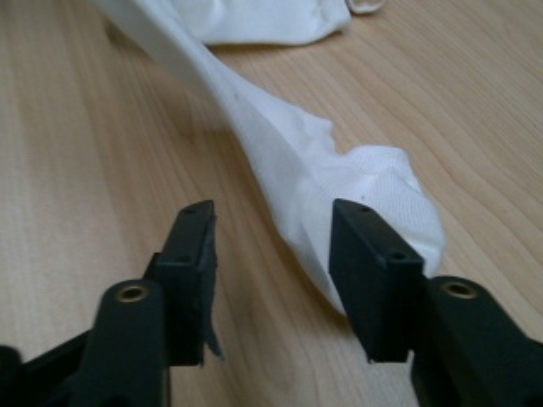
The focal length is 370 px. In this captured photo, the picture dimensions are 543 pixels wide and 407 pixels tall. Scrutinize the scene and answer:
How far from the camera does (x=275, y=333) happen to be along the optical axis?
125 mm

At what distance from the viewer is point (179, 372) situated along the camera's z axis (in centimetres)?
11.3

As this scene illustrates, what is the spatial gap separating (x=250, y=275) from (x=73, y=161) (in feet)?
0.280

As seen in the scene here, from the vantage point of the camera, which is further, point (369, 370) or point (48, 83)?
point (48, 83)

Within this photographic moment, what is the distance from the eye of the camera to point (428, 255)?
124 mm

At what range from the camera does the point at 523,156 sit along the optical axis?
7.66 inches

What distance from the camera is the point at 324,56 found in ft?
0.684

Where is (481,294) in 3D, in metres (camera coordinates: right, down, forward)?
(0.036, 0.016, 0.067)

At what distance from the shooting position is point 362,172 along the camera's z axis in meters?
0.144

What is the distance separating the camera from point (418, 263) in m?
0.069

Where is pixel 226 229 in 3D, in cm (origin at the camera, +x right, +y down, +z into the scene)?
(-1.8, 1.0, 14.2)

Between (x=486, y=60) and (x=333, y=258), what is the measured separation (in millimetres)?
209

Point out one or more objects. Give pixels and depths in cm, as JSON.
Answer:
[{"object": "sock", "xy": [292, 153], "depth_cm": 13.9}]

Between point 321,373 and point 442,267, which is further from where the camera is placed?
point 442,267

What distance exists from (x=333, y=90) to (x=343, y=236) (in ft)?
0.420

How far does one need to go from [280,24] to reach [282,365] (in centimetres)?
18.5

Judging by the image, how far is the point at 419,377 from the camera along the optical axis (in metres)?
0.069

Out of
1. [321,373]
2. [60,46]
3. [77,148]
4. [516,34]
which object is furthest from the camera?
[516,34]
